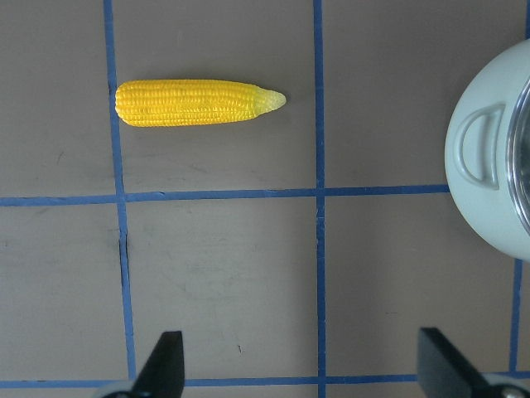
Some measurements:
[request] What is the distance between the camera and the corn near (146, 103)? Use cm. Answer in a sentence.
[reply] The distance between the lens and the corn near (146, 103) is 40.7 centimetres.
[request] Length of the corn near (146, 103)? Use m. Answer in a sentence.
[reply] The real-world length of the corn near (146, 103) comes to approximately 0.181 metres.
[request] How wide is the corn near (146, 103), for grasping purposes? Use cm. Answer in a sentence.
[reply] To fit around the corn near (146, 103), the fingers should spread 4.7 centimetres.
